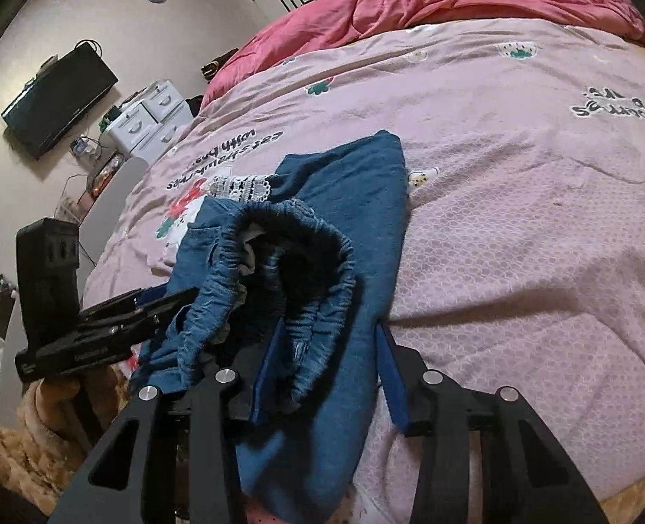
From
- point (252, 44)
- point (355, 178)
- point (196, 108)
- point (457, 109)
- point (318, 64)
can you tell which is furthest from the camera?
point (196, 108)

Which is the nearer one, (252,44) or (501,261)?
(501,261)

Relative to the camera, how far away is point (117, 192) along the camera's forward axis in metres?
1.01

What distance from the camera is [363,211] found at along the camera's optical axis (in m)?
0.14

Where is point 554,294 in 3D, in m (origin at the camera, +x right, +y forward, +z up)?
(0.097, 0.079, -0.014)

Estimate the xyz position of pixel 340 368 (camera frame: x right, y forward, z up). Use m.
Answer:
(0.007, 0.107, -0.046)

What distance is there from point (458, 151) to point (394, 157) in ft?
0.17

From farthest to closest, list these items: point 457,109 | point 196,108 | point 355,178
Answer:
point 196,108 → point 457,109 → point 355,178

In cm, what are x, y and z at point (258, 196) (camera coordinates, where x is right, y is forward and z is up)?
(-4.9, 19.5, 5.0)

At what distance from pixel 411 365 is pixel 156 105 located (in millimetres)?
1768

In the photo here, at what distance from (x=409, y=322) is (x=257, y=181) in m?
0.15

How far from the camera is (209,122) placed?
53.4cm

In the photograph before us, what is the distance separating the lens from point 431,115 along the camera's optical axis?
0.20m

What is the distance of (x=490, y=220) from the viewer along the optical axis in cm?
11.7

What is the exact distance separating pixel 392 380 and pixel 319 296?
0.169 feet

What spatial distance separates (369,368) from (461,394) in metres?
0.05

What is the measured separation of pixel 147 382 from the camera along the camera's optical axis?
144 mm

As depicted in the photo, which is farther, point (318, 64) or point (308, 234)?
point (318, 64)

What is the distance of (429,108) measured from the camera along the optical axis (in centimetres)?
20.6

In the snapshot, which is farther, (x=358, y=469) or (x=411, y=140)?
(x=411, y=140)

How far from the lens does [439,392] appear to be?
0.07m

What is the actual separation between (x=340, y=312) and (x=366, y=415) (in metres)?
0.05

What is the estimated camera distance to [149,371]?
0.483 feet
